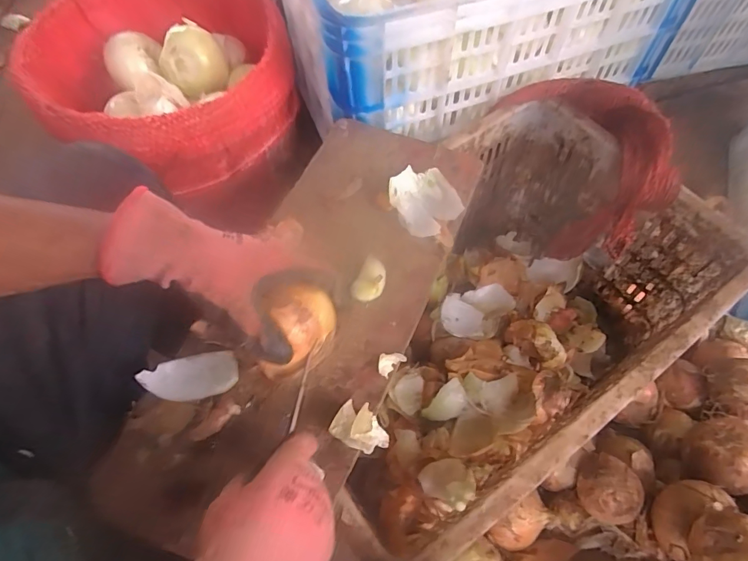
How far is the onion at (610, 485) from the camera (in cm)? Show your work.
Edge pixels: (610, 454), (610, 525)
Actual size: about 9.0 cm
Size in pixels = 525 - 454 = 71 px
Focal length: about 440 px
Distance = focal length * actual size / size in pixels = 440 * 9.0 / 71 = 55.8 cm
